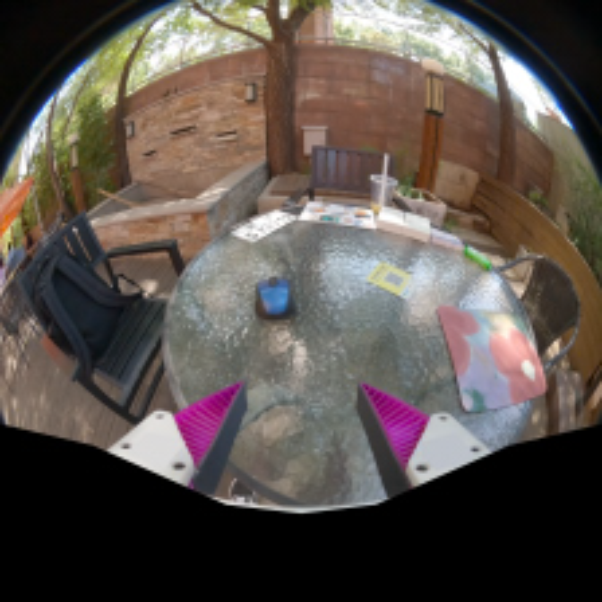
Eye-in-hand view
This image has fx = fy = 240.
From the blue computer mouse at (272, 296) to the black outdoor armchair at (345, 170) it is 110.9 centimetres.
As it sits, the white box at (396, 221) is 2.9 centimetres tall.
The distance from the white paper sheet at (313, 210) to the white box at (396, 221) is 24.5 centimetres.
